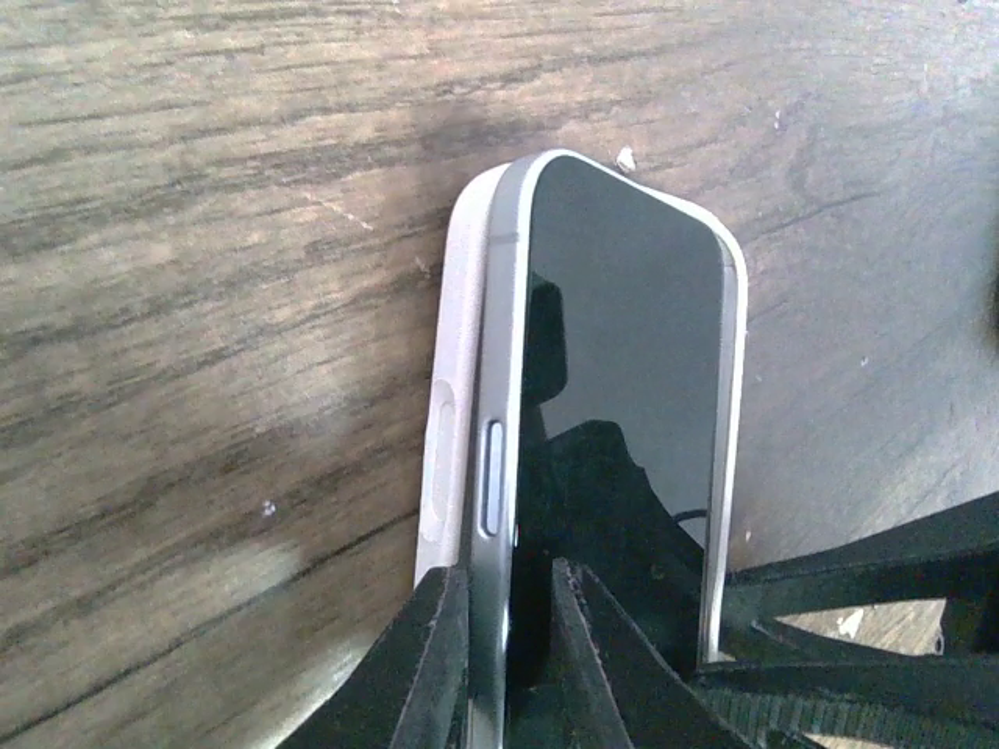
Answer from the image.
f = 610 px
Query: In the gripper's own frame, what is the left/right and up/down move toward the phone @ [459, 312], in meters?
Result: left 0.008 m / up 0.041 m
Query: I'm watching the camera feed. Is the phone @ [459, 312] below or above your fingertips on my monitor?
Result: above
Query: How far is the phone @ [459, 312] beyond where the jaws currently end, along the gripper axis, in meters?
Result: 0.019 m
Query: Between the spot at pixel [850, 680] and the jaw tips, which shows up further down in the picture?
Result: the spot at pixel [850, 680]
